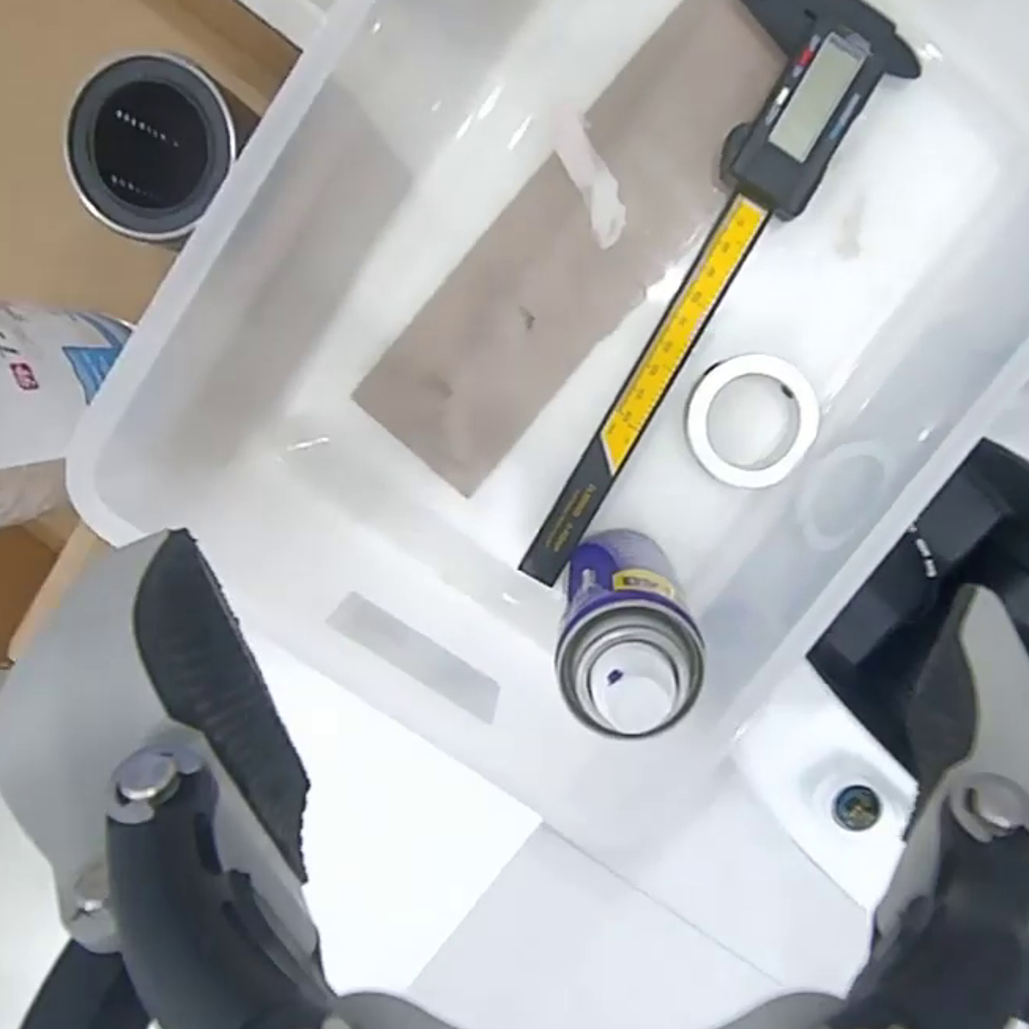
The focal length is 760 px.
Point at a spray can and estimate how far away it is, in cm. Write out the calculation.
Pixel: (629, 646)
Endpoints: (558, 635), (700, 635)
Apparent span = 700 - 558 = 142 px
True span ~ 4.0 cm
Distance = focal length * true span / apparent span = 760 * 4.0 / 142 = 21.4 cm
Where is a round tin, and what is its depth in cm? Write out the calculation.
Pixel: (148, 142)
Endpoints: (103, 220), (192, 63)
Apparent span = sqrt((192 - 103)**2 + (220 - 63)**2) = 180 px
True span ~ 5.0 cm
Distance = focal length * true span / apparent span = 760 * 5.0 / 180 = 21.1 cm
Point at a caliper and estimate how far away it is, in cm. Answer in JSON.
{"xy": [713, 279], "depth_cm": 27.5}
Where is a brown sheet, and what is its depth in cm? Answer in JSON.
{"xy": [555, 262], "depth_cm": 27.9}
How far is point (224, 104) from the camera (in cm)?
20.2
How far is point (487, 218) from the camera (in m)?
0.28
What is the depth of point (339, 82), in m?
0.18
